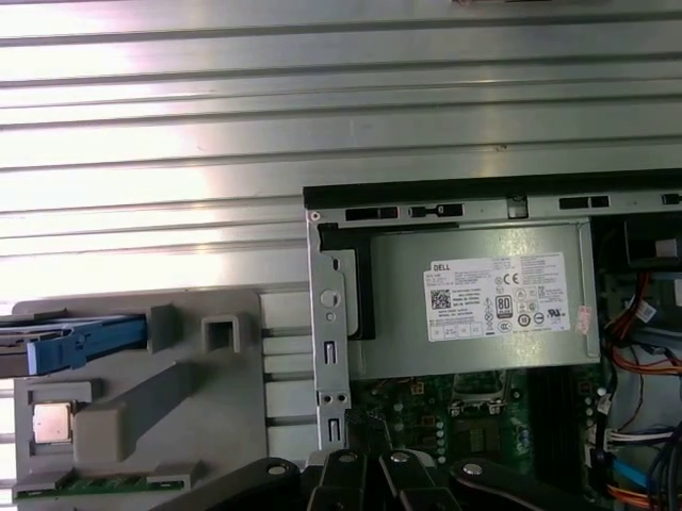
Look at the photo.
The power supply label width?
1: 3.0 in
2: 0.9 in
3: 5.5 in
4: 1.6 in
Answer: 4
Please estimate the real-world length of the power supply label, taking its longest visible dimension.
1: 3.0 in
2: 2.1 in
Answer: 1
